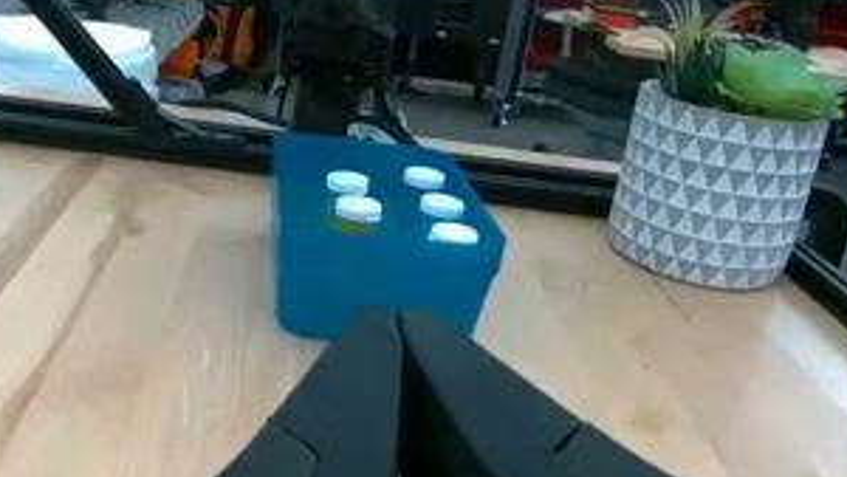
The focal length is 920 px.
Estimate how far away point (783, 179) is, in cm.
61.6
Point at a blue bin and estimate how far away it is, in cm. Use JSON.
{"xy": [343, 269], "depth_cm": 48.4}
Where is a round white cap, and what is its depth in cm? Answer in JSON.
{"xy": [450, 232], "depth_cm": 50.5}
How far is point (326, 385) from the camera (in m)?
0.082
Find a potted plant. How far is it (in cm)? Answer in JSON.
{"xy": [738, 108], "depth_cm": 62.3}
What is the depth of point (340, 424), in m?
0.074
